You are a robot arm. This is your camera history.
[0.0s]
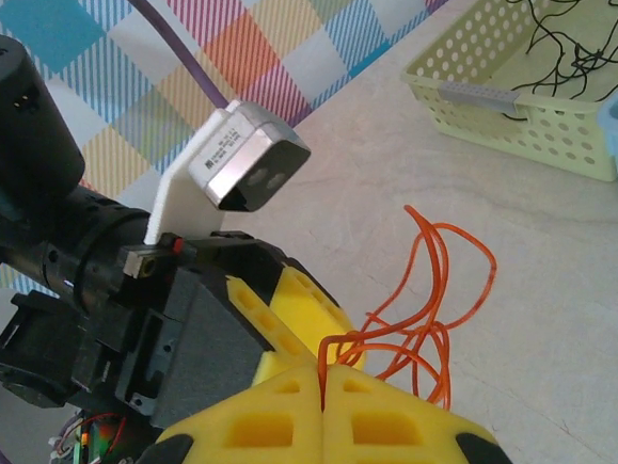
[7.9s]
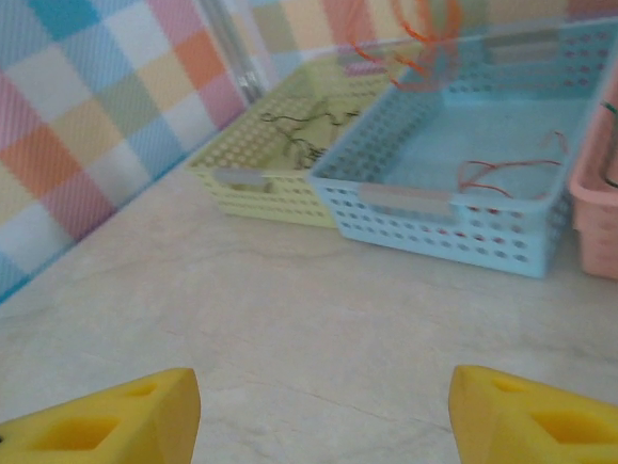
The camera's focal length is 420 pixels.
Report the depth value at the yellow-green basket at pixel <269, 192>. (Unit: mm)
459 millimetres
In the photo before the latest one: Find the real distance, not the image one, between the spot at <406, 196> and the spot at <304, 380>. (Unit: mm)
362 millimetres
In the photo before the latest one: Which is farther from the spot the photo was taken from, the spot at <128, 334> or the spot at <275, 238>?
The spot at <275, 238>
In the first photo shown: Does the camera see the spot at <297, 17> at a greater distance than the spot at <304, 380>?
Yes
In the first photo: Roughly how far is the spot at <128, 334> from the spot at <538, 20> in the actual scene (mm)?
523 millimetres
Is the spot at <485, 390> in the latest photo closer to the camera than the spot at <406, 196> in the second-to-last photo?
Yes
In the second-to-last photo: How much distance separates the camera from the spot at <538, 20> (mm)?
461 millimetres
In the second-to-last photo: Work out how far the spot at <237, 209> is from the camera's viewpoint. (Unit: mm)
187 millimetres
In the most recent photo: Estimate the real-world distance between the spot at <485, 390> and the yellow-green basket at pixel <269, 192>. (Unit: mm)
398 millimetres
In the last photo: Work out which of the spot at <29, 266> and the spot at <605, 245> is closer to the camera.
The spot at <605, 245>
